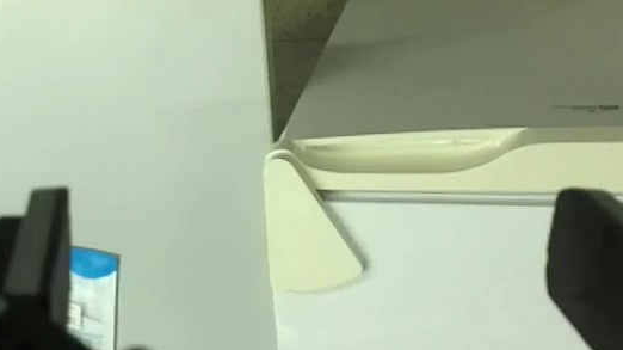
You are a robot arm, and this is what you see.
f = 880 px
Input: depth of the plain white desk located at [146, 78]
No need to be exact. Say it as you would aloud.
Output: eighty-two centimetres
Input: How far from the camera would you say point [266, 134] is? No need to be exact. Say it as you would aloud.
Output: eighty-two centimetres
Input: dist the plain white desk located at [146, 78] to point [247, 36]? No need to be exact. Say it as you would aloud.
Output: eleven centimetres
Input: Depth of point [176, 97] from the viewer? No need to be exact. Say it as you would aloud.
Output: eighty-two centimetres
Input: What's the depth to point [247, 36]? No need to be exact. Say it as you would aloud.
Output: seventy-nine centimetres
